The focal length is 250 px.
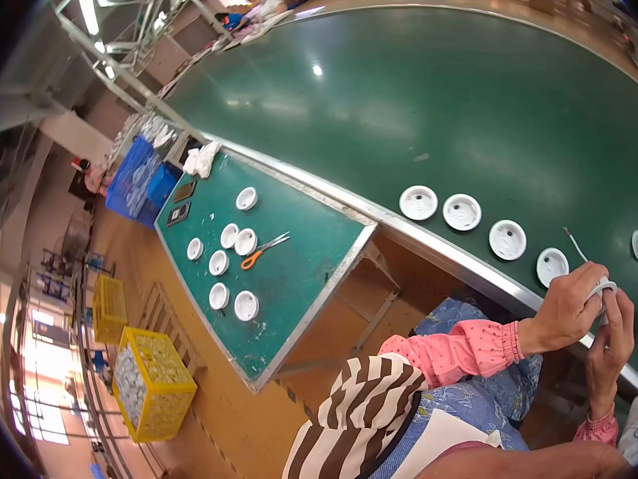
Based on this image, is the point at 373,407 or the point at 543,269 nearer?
the point at 373,407

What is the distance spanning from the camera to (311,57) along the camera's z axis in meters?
5.12

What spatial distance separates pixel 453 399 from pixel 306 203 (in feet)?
1.71

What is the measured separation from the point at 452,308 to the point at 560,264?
29.4 cm

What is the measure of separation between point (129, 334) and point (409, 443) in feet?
6.15

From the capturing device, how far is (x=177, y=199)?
94.9cm

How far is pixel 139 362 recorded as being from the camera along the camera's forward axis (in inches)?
44.29

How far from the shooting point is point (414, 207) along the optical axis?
0.46 m

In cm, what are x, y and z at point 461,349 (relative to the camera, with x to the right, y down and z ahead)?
(19.2, 14.9, 26.8)

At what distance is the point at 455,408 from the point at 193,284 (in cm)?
77.4

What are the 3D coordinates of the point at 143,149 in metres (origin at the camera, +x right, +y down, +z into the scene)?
(-1.772, -0.897, 1.875)

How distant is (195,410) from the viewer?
1.45 m

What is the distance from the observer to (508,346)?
212 mm

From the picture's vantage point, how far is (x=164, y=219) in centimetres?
95.8

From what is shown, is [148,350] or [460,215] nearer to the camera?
[460,215]

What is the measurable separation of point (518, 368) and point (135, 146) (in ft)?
10.46

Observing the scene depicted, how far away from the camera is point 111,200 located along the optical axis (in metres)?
1.75

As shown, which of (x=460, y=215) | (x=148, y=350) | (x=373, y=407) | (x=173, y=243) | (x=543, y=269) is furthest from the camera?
(x=148, y=350)

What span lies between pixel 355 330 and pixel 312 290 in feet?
2.20

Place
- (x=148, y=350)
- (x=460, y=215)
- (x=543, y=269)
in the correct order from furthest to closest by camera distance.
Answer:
(x=148, y=350) → (x=460, y=215) → (x=543, y=269)

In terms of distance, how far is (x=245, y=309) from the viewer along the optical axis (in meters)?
0.57

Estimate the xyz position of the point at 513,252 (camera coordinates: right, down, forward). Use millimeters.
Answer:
(350, 21, 340)
